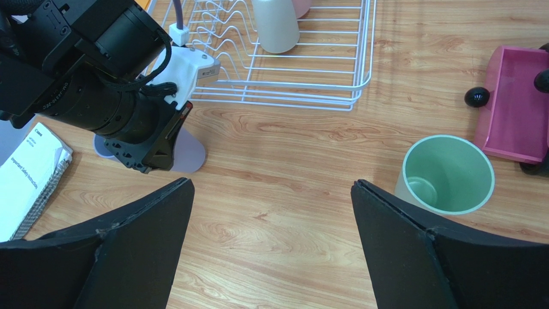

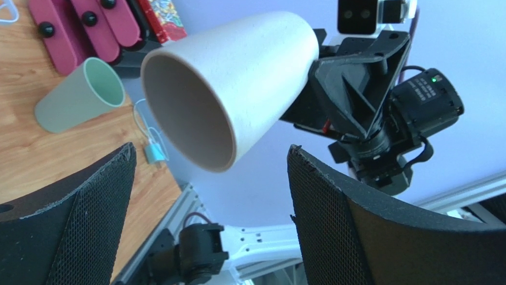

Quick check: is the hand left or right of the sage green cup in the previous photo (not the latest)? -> left
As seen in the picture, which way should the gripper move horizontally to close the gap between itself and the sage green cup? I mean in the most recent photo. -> left
